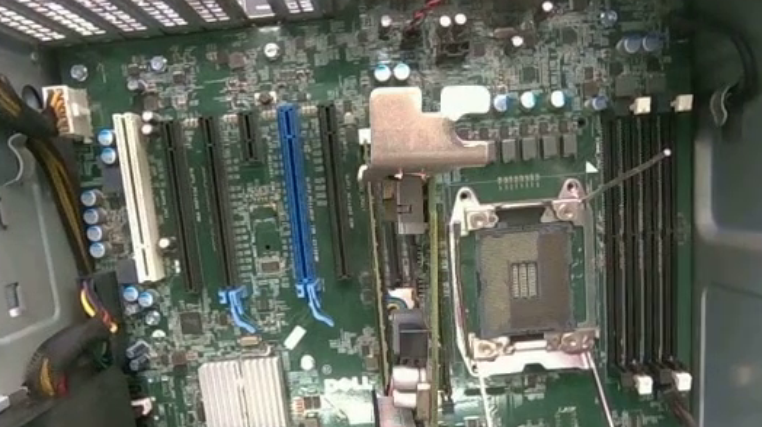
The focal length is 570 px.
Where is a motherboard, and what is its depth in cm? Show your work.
Position in the image: (349, 221)
Edges: (103, 267), (689, 226)
Apparent size = √((689 − 103)² + (267 − 226)²) = 587 px
Real size ≈ 31.3 cm
Depth = focal length × real size ÷ apparent size = 570 × 31.3 ÷ 587 = 30.4 cm
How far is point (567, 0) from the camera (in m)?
0.283
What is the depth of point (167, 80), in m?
0.292
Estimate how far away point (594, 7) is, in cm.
28.4
